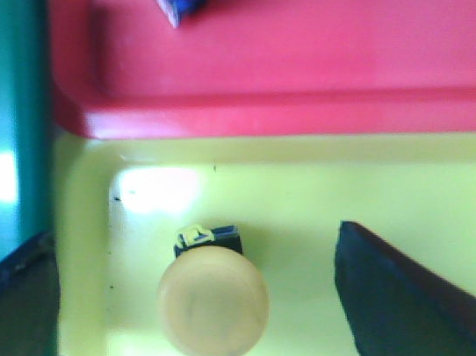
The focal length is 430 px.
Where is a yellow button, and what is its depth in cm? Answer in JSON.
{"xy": [213, 302], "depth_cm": 14.1}
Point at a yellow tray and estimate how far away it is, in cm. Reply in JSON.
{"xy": [287, 188], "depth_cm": 21.4}
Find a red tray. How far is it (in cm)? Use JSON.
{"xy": [336, 37], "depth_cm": 21.6}
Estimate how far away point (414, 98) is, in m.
0.188
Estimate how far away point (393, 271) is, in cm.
8.7
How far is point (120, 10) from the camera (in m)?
0.223
